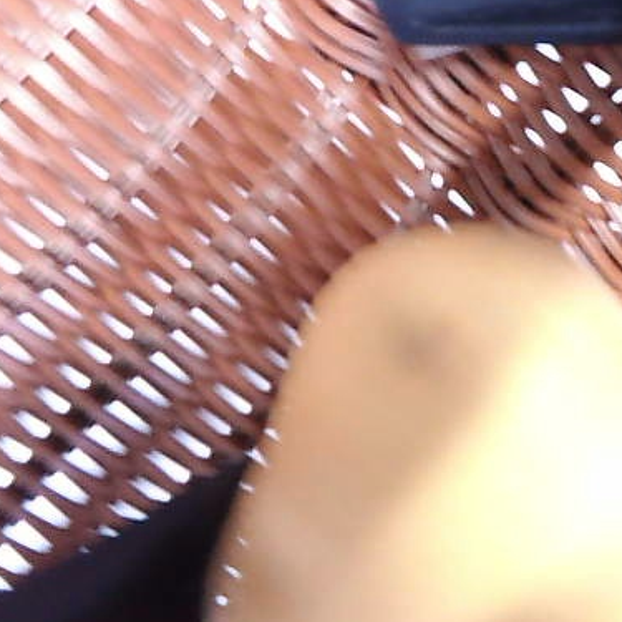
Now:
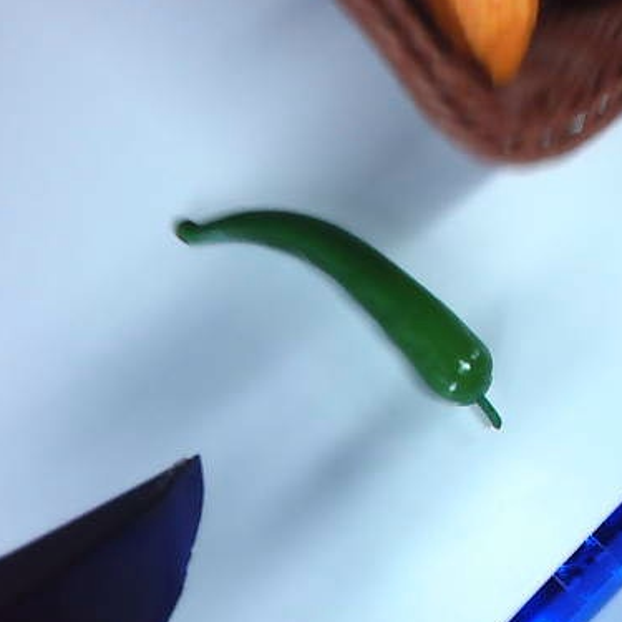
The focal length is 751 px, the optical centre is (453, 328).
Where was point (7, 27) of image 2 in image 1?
out of view
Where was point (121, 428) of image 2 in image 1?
out of view
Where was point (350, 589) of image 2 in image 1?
out of view
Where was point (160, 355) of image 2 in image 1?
out of view
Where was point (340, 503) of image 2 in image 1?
out of view
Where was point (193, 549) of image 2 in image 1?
on the gripper
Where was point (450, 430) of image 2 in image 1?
out of view
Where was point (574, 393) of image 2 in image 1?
out of view
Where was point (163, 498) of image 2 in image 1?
on the gripper
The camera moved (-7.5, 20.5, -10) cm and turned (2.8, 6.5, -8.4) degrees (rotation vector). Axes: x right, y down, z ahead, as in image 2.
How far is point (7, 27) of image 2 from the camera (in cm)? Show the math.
Match in image 1: out of view, so can't triangulate
Estimated depth ≈ 34.7 cm
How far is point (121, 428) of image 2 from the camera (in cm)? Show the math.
Match in image 1: out of view, so can't triangulate
Estimated depth ≈ 31.9 cm
